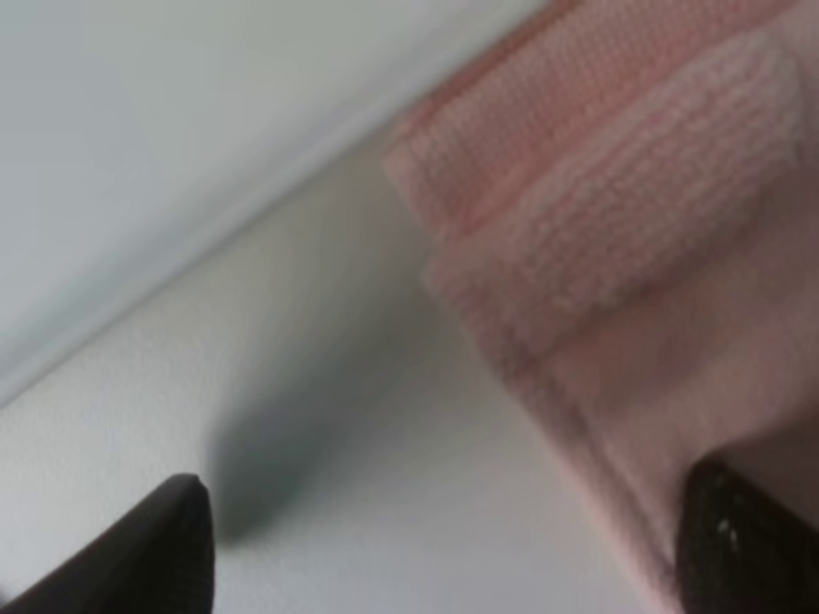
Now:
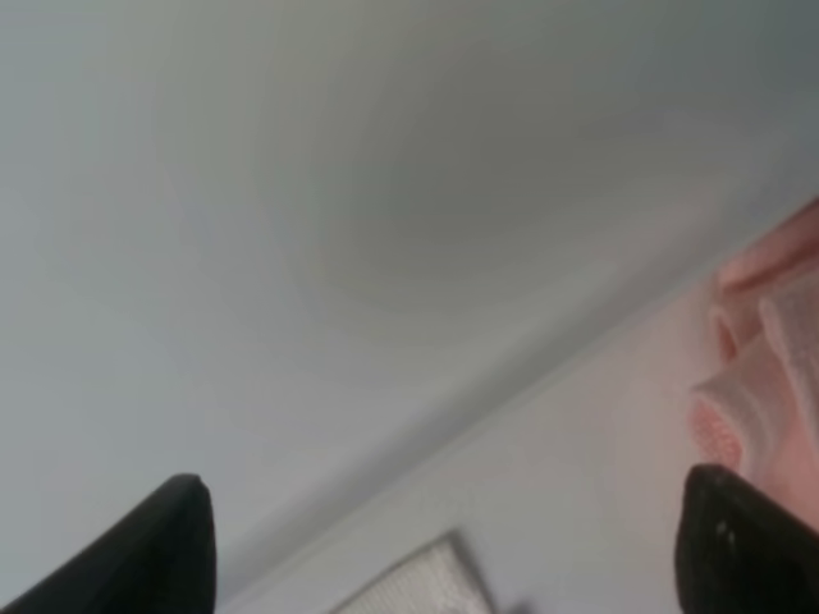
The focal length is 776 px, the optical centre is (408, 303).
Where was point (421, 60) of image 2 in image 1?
out of view
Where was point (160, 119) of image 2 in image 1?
out of view
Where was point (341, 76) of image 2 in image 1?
out of view
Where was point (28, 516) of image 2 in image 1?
out of view
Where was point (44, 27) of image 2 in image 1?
out of view
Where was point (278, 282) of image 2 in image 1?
out of view
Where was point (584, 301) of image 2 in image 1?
[147, 239]
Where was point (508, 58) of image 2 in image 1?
out of view
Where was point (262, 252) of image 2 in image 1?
out of view
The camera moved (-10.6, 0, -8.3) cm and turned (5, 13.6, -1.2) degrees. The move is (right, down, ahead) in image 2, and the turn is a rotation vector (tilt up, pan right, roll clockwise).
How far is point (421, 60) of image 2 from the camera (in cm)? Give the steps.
In image 1: out of view, so can't triangulate
Estimated depth ≈ 17.0 cm
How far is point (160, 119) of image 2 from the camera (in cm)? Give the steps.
In image 1: out of view, so can't triangulate
Estimated depth ≈ 16.0 cm
